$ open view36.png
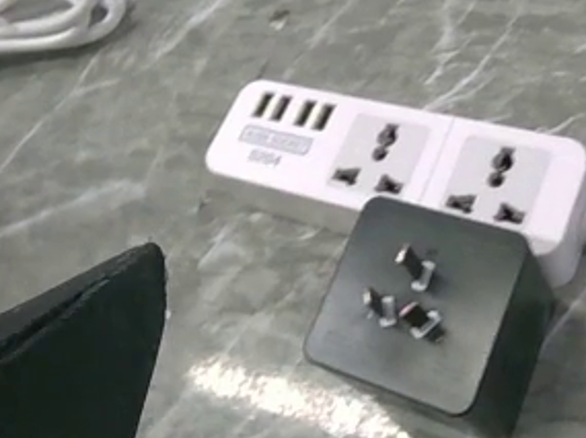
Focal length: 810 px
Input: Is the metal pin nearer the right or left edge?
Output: right
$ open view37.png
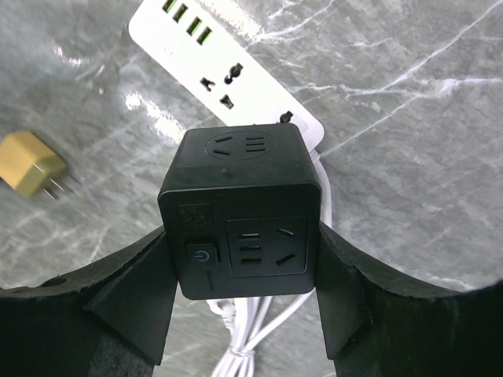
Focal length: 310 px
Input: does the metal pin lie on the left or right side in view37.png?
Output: left
